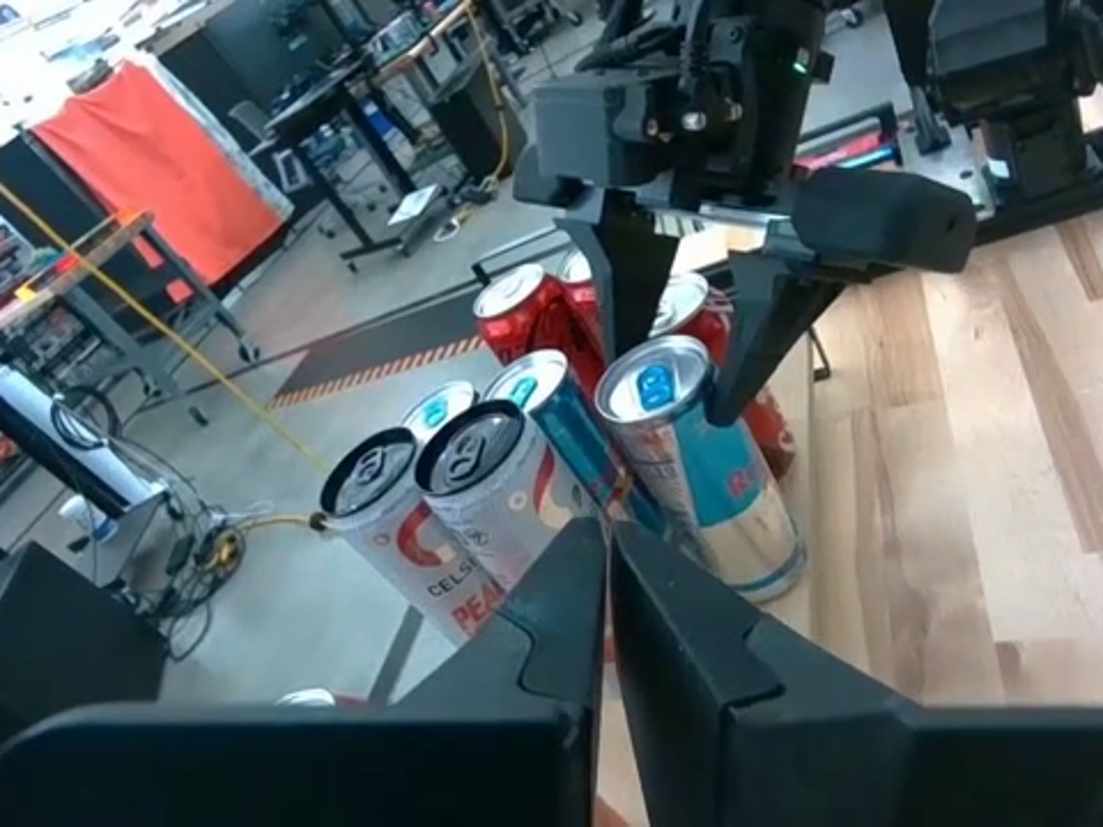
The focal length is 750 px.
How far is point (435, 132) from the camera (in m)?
4.888
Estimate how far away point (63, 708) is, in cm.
195.2
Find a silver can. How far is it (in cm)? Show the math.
Location: (502, 492)
Opposite edges: (453, 531), (548, 442)
Apparent size = √((548 − 453)² + (531 − 442)²) = 130 px
True size ≈ 5.3 cm
Depth = focal length × true size ÷ apparent size = 750 × 5.3 ÷ 130 = 30.6 cm
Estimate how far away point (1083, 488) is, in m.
0.370
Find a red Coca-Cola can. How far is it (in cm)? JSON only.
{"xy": [697, 311], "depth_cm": 35.8}
